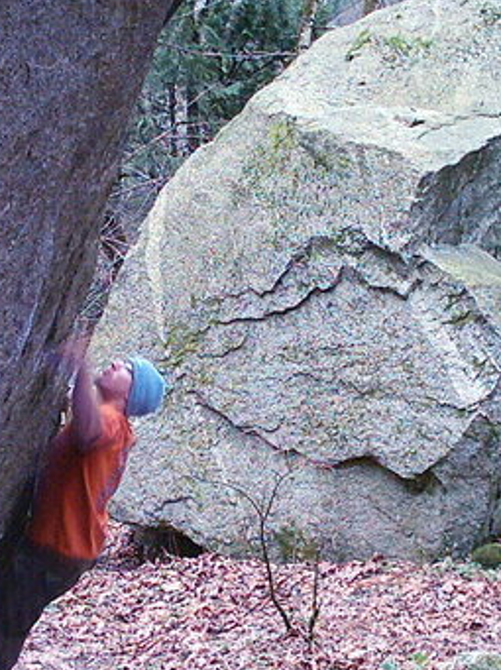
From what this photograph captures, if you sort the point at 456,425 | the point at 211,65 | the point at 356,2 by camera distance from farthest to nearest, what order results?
the point at 356,2 → the point at 211,65 → the point at 456,425

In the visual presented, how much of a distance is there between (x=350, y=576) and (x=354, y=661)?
1.73 meters

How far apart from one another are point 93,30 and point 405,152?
251 inches

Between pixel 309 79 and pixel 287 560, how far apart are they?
3.95 metres

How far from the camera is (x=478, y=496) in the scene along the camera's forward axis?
9.17 m

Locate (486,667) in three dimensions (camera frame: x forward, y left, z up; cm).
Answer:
(684, -127, -179)

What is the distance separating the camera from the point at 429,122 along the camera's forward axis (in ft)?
32.7

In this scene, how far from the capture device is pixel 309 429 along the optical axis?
31.0ft

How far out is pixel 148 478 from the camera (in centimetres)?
978

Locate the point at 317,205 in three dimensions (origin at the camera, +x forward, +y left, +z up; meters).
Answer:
(9.61, -0.50, 0.97)

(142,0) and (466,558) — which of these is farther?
(466,558)

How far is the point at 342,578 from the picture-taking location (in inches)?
348

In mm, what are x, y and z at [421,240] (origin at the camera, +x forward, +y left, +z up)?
(9379, -1248, 688)

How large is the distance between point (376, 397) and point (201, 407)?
138 centimetres

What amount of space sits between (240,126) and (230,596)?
3837 millimetres

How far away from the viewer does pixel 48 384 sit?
446 cm

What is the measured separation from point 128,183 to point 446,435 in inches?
289

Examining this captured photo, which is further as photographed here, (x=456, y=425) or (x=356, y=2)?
(x=356, y=2)

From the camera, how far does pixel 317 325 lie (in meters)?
9.53

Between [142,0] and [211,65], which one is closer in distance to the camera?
[142,0]

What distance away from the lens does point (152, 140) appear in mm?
14170

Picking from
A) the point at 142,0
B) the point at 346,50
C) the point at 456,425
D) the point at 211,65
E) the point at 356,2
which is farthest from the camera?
the point at 356,2

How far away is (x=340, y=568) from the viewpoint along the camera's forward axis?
29.9 feet
